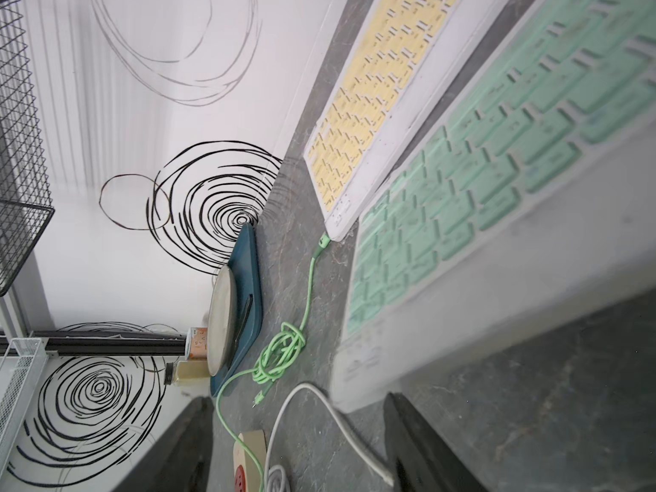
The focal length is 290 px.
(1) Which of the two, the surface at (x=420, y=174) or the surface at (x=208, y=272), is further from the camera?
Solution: The surface at (x=208, y=272).
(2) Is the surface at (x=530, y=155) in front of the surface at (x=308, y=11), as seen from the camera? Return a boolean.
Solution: True
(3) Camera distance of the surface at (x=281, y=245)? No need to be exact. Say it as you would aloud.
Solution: Sixteen inches.
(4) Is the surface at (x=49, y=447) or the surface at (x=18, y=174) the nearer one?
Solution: The surface at (x=18, y=174).
